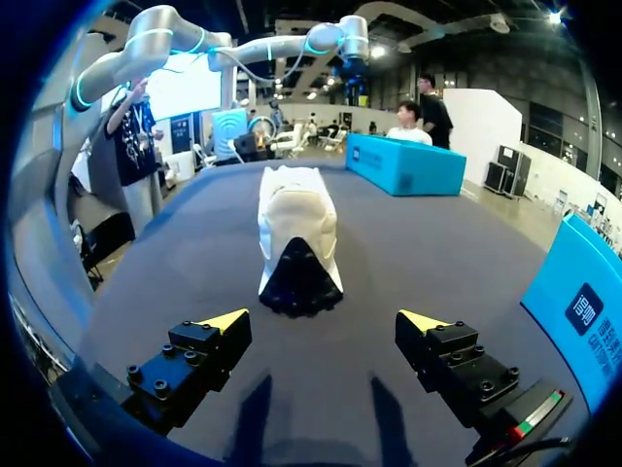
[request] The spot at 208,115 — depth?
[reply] 3.62 metres
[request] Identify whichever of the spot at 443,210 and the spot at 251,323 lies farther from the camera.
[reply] The spot at 443,210
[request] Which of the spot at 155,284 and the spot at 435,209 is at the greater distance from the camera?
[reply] The spot at 435,209
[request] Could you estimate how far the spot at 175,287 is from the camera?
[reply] 0.22 metres
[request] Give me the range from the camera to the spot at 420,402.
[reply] 0.12 metres
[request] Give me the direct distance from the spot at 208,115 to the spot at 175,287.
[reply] 5.21 metres
